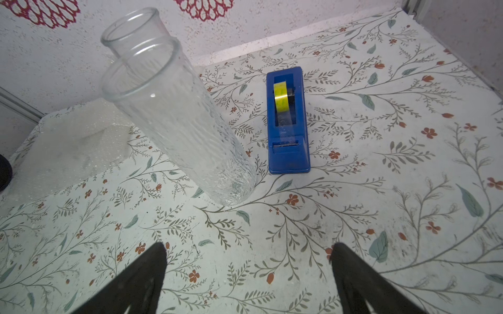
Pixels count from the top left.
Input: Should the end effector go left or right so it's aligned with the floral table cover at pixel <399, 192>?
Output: Right
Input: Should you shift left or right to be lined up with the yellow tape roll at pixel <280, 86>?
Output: Right
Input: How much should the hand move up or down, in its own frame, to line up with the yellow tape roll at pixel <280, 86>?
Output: Up by 56 mm
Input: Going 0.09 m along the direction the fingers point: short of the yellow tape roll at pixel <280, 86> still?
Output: Yes
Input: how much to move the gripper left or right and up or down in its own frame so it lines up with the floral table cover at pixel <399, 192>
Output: Right by 186 mm / down by 50 mm
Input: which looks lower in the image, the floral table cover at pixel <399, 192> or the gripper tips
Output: The gripper tips
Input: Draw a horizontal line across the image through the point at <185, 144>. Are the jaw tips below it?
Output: Yes
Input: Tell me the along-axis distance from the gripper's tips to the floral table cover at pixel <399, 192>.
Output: Approx. 115 mm
